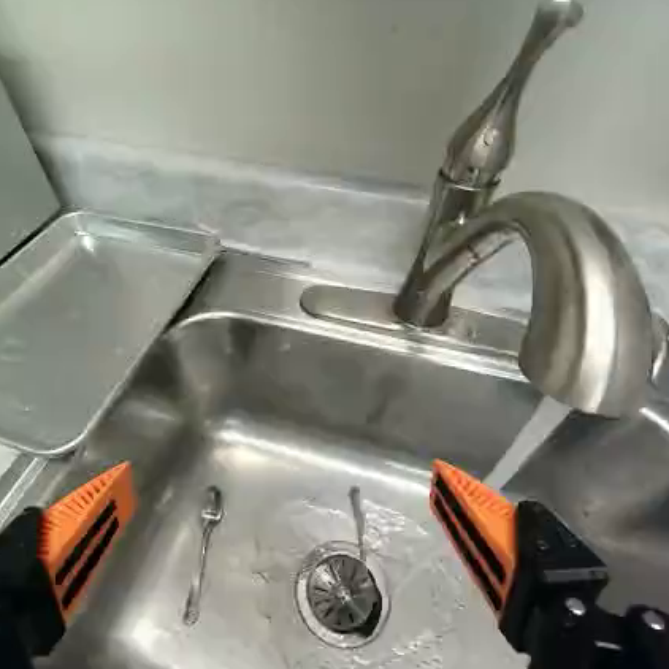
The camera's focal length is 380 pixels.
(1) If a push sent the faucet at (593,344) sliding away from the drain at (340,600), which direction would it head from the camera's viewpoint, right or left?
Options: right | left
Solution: right
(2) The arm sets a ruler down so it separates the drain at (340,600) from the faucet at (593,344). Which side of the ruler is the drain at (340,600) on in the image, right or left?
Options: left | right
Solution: left
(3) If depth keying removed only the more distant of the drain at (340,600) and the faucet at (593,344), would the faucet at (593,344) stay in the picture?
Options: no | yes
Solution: yes
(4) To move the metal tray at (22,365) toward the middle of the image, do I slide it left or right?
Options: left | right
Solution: right
